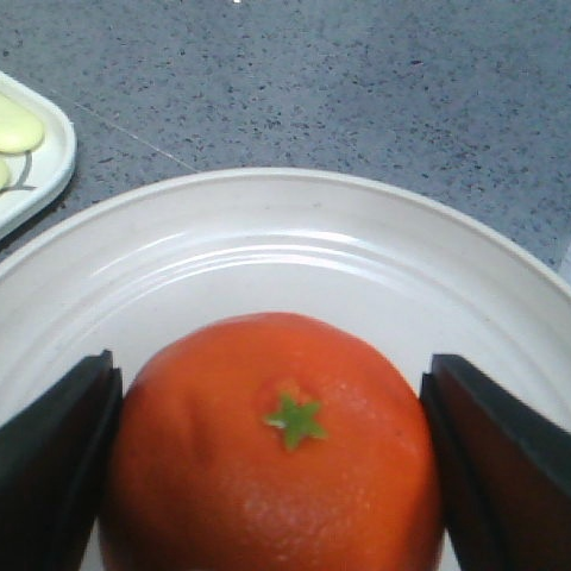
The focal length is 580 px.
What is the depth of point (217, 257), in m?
0.188
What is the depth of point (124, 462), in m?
0.097
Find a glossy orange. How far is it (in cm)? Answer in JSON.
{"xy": [208, 493], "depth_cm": 8.4}
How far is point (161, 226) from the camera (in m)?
0.181
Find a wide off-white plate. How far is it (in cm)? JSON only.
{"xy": [171, 256], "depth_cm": 18.4}
